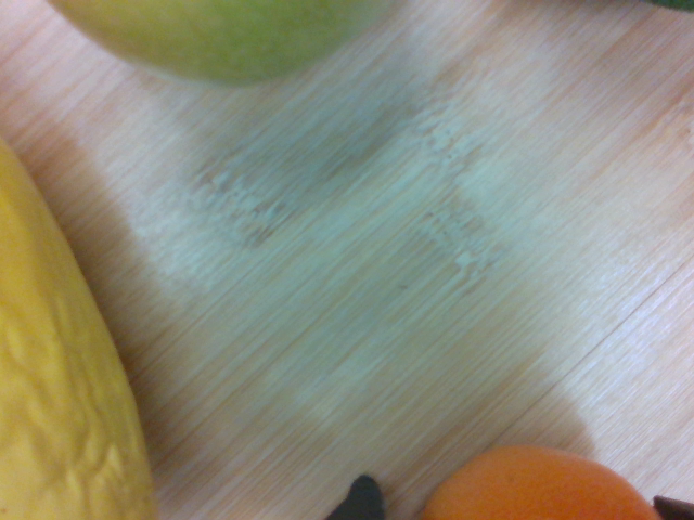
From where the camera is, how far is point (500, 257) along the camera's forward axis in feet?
0.511

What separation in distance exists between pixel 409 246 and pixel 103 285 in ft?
0.224

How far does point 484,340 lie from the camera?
6.15 inches

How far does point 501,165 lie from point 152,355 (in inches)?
3.56

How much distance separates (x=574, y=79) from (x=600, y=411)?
8.0cm

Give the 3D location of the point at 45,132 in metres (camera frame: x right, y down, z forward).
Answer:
(-0.063, -0.025, 0.139)

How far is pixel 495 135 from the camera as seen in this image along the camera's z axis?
15.4cm

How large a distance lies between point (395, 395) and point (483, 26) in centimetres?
8.8

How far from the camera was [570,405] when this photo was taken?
16.0 cm

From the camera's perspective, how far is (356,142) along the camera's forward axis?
149mm

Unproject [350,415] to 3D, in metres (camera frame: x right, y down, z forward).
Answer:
(0.001, 0.038, 0.153)

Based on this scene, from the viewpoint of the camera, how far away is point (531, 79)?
0.506 ft

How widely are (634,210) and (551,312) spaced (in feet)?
0.105

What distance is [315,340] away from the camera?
0.494 ft

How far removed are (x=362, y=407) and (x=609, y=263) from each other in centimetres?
6.9

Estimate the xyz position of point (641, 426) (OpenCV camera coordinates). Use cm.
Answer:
(7.2, 4.3, 16.3)

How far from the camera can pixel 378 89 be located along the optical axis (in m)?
0.149

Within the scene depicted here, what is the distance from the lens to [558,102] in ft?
0.510
